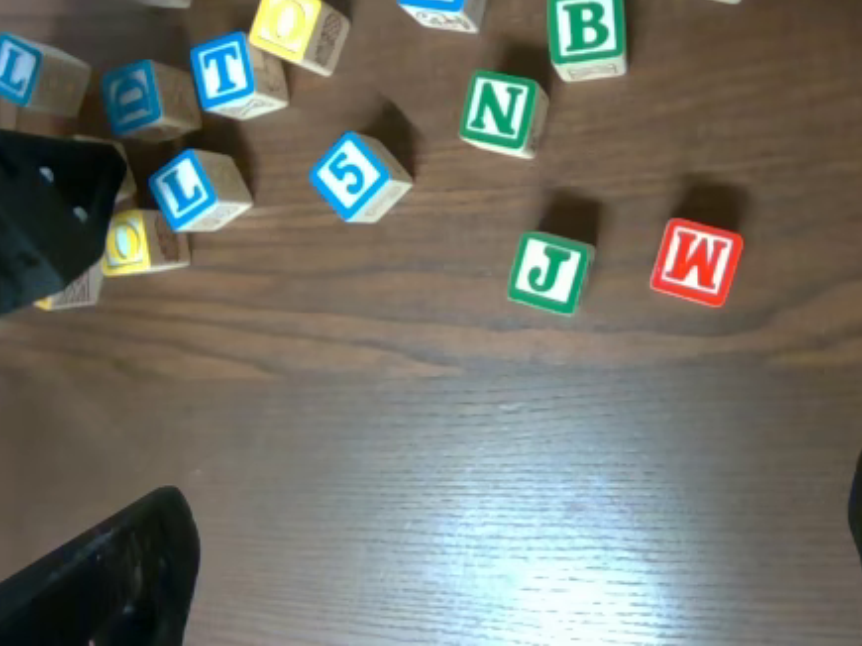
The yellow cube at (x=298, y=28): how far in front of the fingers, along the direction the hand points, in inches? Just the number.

9.4

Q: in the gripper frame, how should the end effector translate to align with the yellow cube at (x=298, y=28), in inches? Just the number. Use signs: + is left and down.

+3.7, -2.2

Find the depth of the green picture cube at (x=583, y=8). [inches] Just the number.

10.2

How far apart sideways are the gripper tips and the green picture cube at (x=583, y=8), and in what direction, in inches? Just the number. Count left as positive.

-1.3

